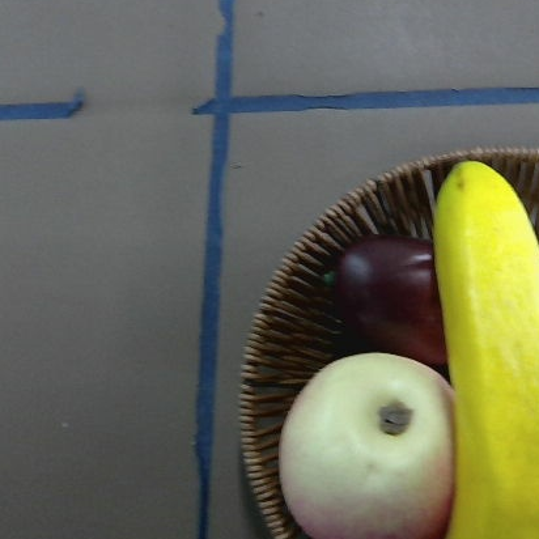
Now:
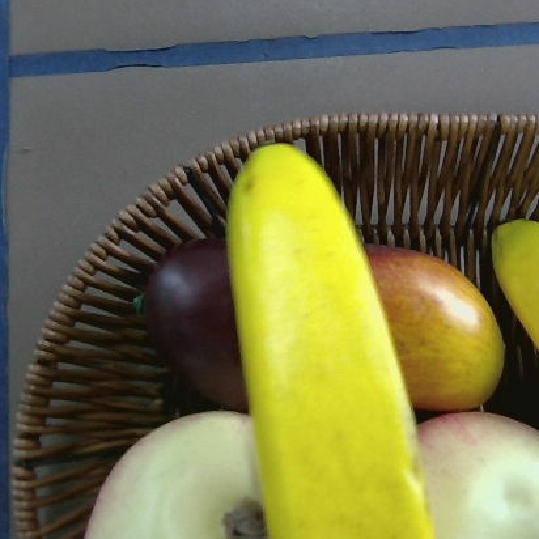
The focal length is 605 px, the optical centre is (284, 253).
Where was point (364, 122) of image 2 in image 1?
[509, 153]
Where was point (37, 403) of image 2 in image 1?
[260, 341]
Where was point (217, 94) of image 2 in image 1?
[384, 130]
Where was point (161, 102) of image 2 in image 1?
[341, 135]
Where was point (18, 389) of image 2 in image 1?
[226, 340]
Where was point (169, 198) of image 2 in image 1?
[360, 202]
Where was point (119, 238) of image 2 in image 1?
[324, 228]
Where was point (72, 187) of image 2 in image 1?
[272, 195]
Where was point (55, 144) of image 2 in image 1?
[261, 162]
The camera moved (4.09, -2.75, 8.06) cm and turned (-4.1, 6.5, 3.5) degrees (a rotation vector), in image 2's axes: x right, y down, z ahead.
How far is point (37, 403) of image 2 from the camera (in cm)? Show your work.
In image 1: (260, 341)
Lens distortion: small
Without the rotation = (260, 341) rotated by (4.1, -6.5, -3.5) degrees = (195, 301)
Disparity in x = 195 - 37 = 158 px
Pixels from centre = 195 - 284 = -89 px
Depth = (focal length · move right - pixels from centre · move ahead) / disparity = (605 · 4.09 - (-89) · 8.06) / 158 = (2474.45 - (-717.34)) / 158 = 3191.79 / 158 = 20.2 cm
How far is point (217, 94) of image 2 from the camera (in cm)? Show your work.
In image 1: (384, 130)
Lens distortion: small
Without the rotation = (384, 130) rotated by (4.1, -6.5, -3.5) degrees = (307, 82)
Disparity in x = 307 - 217 = 90 px
Pixels from centre = 307 - 284 = 23 px
Depth = (focal length · move right - pixels from centre · move ahead) / disparity = (605 · 4.09 - 23 · 8.06) / 90 = (2474.45 - 185.38) / 90 = 2289.07 / 90 = 25.4 cm
